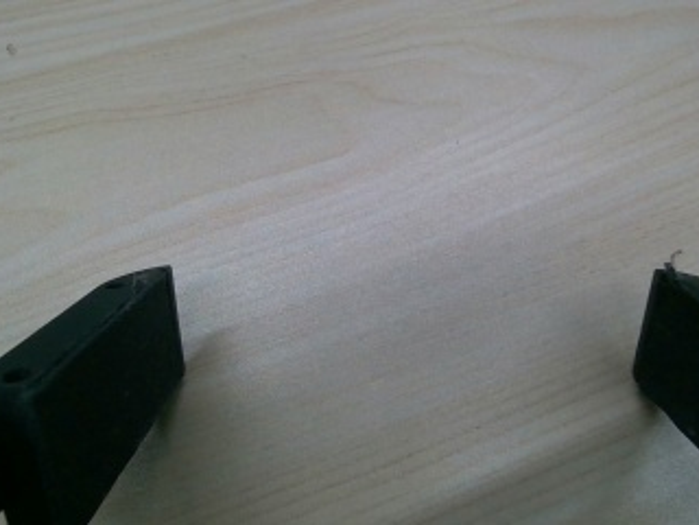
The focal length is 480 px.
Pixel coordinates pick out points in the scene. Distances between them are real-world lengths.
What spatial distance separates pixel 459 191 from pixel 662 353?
57 mm

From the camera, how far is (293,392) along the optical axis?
9.8 centimetres

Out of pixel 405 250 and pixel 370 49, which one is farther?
pixel 370 49

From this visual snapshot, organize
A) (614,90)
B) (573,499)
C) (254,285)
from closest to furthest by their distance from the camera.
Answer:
(573,499)
(254,285)
(614,90)

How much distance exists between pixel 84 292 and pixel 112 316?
0.048 metres

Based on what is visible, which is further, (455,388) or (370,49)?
(370,49)

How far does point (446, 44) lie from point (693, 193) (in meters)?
0.079

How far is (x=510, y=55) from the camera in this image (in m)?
0.138

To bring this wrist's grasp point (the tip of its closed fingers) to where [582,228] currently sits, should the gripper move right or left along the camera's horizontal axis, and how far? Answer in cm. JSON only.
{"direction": "right", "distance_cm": 4.2}

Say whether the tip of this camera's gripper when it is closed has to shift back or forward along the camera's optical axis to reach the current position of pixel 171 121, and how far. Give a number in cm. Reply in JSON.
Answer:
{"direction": "forward", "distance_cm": 1.8}

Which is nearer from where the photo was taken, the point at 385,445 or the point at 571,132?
the point at 385,445

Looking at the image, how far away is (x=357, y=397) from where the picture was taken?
97 millimetres

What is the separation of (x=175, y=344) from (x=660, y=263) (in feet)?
0.348

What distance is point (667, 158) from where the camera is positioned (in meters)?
0.119

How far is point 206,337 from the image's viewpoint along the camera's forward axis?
4.09 inches

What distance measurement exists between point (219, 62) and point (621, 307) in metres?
0.126

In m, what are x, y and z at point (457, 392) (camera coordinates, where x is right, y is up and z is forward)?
(0.022, -0.027, 0.096)

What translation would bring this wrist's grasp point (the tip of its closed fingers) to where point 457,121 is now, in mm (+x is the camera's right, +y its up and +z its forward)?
(16, 46, 14)

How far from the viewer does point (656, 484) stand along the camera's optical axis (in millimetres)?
86

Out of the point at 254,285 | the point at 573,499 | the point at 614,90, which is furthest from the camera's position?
the point at 614,90

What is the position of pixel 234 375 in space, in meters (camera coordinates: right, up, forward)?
(-0.024, -0.024, 0.100)

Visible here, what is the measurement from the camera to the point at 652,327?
0.081m

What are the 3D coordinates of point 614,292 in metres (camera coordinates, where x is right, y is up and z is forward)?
(0.059, -0.007, 0.104)

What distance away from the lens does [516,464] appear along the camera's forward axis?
3.52 inches

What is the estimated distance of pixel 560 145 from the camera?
0.402 feet

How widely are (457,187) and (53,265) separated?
0.324ft

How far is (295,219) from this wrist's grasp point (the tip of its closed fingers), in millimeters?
32
